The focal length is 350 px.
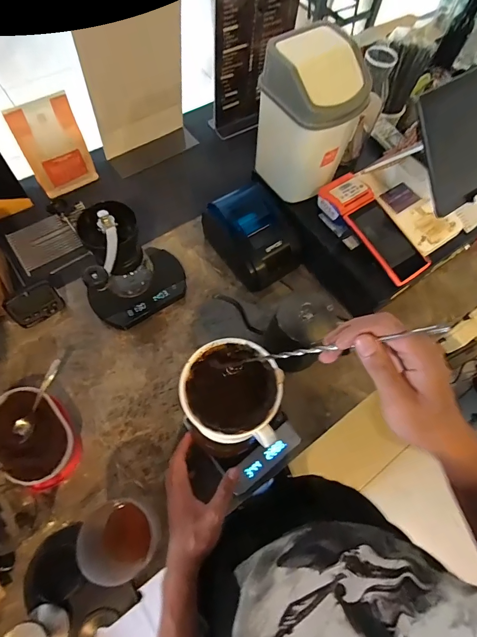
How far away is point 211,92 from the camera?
0.822 m

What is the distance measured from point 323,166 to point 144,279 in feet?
1.211

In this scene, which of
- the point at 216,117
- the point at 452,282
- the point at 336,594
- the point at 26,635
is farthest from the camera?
the point at 216,117

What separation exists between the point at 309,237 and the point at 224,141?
0.383 meters

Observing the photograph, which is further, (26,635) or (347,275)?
(347,275)

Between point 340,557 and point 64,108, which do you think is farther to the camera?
point 64,108

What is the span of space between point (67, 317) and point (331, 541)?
0.558 m

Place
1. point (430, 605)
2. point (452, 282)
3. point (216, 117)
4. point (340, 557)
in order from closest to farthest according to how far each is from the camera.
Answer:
point (430, 605)
point (340, 557)
point (452, 282)
point (216, 117)

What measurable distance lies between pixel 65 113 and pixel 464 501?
83.8 centimetres

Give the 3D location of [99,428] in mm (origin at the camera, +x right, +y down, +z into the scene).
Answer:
(-226, 178, 574)

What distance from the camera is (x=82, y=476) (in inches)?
21.43

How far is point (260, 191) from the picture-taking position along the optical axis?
2.190 feet

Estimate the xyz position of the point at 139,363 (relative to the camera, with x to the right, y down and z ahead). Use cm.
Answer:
(-17.4, 7.9, 62.7)

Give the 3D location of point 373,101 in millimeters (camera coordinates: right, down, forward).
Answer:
(238, -382, 624)

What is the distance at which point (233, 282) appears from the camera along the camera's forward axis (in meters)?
0.697

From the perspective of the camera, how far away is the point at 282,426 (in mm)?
573

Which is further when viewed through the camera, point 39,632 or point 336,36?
point 336,36

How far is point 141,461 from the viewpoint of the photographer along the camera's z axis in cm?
55.9

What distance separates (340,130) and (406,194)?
0.633ft

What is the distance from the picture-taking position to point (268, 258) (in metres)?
0.652

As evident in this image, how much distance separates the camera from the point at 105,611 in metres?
0.467

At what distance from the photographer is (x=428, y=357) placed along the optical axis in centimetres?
28.4

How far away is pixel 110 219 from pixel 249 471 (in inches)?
16.82
